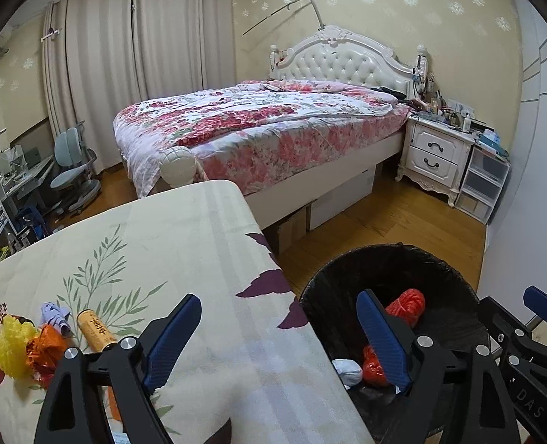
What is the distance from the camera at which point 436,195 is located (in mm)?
1482

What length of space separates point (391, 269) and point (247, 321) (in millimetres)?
261

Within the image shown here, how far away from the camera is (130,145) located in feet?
2.501

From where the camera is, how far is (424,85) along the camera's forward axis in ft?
4.391

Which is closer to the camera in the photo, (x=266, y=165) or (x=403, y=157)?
(x=266, y=165)

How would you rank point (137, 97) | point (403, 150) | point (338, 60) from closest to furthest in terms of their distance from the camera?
point (403, 150)
point (338, 60)
point (137, 97)

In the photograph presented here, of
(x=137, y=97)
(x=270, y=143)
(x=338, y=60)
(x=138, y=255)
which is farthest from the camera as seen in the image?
(x=137, y=97)

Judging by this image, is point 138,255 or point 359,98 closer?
point 138,255

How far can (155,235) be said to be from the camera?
250mm

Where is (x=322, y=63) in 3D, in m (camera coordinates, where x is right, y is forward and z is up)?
(0.499, 1.943, 1.676)

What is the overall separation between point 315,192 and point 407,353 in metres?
0.955

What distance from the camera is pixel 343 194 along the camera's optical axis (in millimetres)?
1249

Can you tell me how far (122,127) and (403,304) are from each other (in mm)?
1585

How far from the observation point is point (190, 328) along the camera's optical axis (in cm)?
10.0

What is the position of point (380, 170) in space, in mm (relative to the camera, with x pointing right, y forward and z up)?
(847, 1649, 418)

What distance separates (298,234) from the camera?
1126mm

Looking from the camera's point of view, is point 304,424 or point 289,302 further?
point 289,302

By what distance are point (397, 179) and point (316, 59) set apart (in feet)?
5.009

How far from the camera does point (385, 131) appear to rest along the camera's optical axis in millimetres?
1204

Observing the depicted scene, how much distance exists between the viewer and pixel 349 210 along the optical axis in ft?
4.423

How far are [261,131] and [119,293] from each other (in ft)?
2.010

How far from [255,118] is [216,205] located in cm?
54.1

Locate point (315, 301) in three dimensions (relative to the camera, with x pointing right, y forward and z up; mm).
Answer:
(51, 265, -96)
